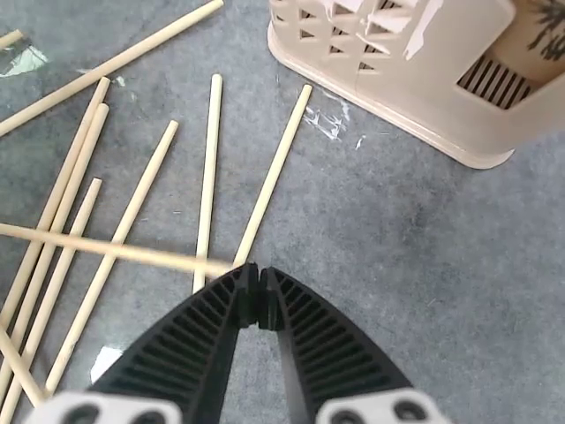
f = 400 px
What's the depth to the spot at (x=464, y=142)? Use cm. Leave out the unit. 20
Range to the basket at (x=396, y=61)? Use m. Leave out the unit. 0.16
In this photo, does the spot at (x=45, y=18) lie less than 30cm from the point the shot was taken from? Yes.
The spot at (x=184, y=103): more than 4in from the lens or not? Yes.
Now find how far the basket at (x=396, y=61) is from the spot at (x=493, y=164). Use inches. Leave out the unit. 3
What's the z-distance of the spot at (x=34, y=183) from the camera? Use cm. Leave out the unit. 22
